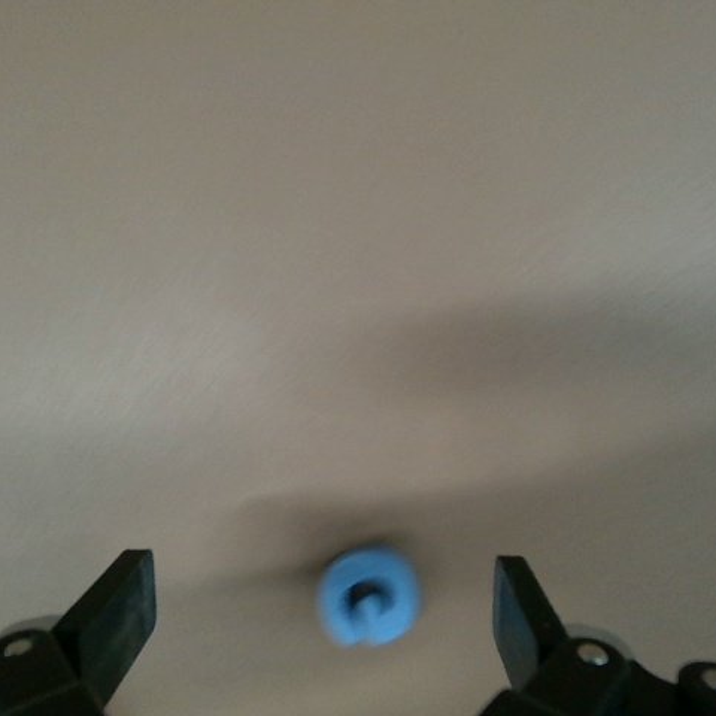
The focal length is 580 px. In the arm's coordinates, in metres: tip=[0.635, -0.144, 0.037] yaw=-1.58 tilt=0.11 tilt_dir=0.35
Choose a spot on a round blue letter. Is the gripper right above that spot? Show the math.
Round blue letter: at (369, 591)
Where the gripper would land: (337, 539)
Error right in the image ≈ 0.012 m
Error up in the image ≈ -0.017 m
Image right, in the arm's axes = (cos(yaw), sin(yaw)) = (cos(-1.58), sin(-1.58)) = (-0.009, -1.000)
Image up, in the arm's axes = (-sin(yaw), cos(yaw)) = (1.000, -0.009)
Move = error right × image right + error up × image up = 0.012 × (-0.009, -1.000) + (-0.017) × (1.000, -0.009) = (-0.017, -0.012) m
New position = tip + move = (0.635, -0.144) + (-0.017, -0.012) = (0.618, -0.156) m
Distance to move = √((-0.017)² + (-0.012)²) = 0.021 m
Lined up (within 0.02 m)? 0.021 ≥ 0.02, so no
